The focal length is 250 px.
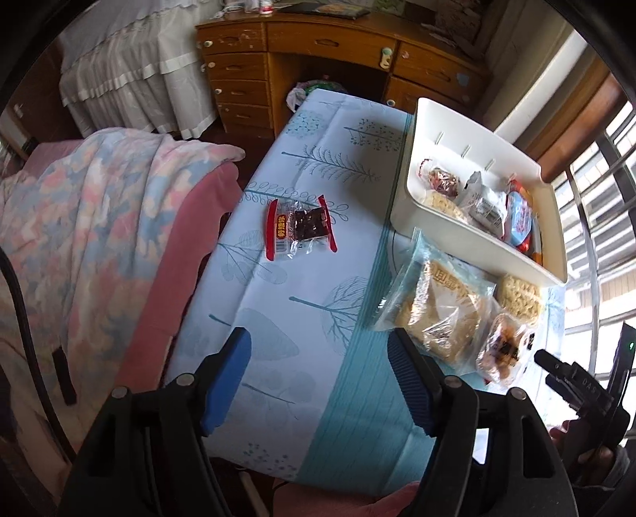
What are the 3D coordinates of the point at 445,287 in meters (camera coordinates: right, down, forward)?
(0.151, 0.021, 0.258)

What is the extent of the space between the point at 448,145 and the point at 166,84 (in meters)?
1.238

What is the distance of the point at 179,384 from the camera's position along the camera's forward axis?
0.228 feet

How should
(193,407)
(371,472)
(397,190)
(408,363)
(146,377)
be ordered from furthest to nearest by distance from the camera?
(146,377) → (397,190) → (371,472) → (408,363) → (193,407)

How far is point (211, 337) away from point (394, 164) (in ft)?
1.228

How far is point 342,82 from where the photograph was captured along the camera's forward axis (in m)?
1.047

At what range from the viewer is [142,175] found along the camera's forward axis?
0.466 meters

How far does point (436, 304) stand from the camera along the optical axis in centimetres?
26.1

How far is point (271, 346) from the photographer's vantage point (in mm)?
274

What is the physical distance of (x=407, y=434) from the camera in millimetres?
246

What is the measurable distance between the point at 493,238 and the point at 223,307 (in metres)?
0.339

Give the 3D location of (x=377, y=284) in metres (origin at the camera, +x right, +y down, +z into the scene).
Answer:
(0.078, 0.018, 0.302)

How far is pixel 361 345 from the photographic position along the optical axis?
0.279 m

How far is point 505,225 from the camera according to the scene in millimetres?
300

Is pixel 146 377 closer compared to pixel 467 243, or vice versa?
pixel 467 243

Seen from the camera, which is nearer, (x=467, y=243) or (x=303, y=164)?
(x=467, y=243)

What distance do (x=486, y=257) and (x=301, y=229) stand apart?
25.3 centimetres

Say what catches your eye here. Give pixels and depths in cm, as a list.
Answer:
- tablecloth (278, 314): 28.6 cm
- pastry bag (437, 310): 26.0 cm
- white bin (445, 231): 26.3 cm
- red-edged candy packet (299, 229): 30.3 cm
